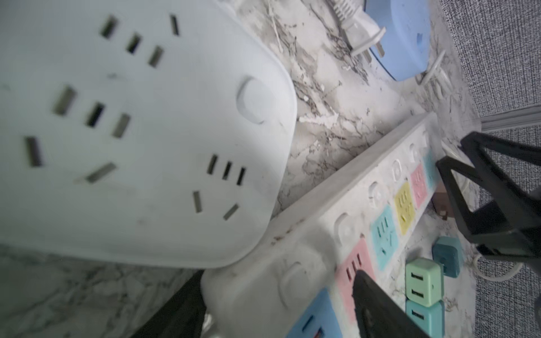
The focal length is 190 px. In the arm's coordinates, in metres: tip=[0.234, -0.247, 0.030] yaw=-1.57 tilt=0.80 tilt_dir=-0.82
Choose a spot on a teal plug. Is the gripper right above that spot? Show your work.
Teal plug: at (423, 281)
Going straight down, the gripper lands at: (276, 279)
Offset right in the image ≈ 0.209 m
Offset up in the image ≈ -0.062 m
Image right, in the arm's axes = (cos(yaw), sin(yaw)) = (cos(-1.57), sin(-1.57)) = (0.001, -1.000)
Image up, in the arm's axes = (-sin(yaw), cos(yaw)) = (1.000, 0.001)
Move = offset right × image right + offset up × image up = 0.209 × (0.001, -1.000) + (-0.062) × (1.000, 0.001) = (-0.062, -0.209) m
New position = tip + move = (0.234, -0.247) + (-0.062, -0.209) = (0.172, -0.456) m
Distance to move = √((-0.062)² + (-0.209)²) = 0.218 m
Lined up (within 0.02 m)? 0.218 ≥ 0.02, so no
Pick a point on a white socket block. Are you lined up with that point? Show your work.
White socket block: at (132, 131)
Going straight down, the gripper lands at: (276, 279)
Offset right in the image ≈ -0.059 m
Offset up in the image ≈ 0.060 m
Image right, in the arm's axes = (cos(yaw), sin(yaw)) = (cos(-1.57), sin(-1.57)) = (0.001, -1.000)
Image up, in the arm's axes = (-sin(yaw), cos(yaw)) = (1.000, 0.001)
Move = offset right × image right + offset up × image up = -0.059 × (0.001, -1.000) + 0.060 × (1.000, 0.001) = (0.060, 0.059) m
New position = tip + move = (0.234, -0.247) + (0.060, 0.059) = (0.294, -0.188) m
Distance to move = √(0.060² + 0.059²) = 0.084 m
Lined up (within 0.02 m)? 0.084 ≥ 0.02, so no
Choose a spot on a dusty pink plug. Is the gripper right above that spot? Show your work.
Dusty pink plug: at (441, 205)
Going straight down, the gripper lands at: (276, 279)
Offset right in the image ≈ 0.314 m
Offset up in the image ≈ 0.011 m
Image right, in the arm's axes = (cos(yaw), sin(yaw)) = (cos(-1.57), sin(-1.57)) = (0.001, -1.000)
Image up, in the arm's axes = (-sin(yaw), cos(yaw)) = (1.000, 0.001)
Move = offset right × image right + offset up × image up = 0.314 × (0.001, -1.000) + 0.011 × (1.000, 0.001) = (0.011, -0.314) m
New position = tip + move = (0.234, -0.247) + (0.011, -0.314) = (0.245, -0.561) m
Distance to move = √(0.011² + (-0.314)²) = 0.314 m
Lined up (within 0.02 m)? 0.314 ≥ 0.02, so no
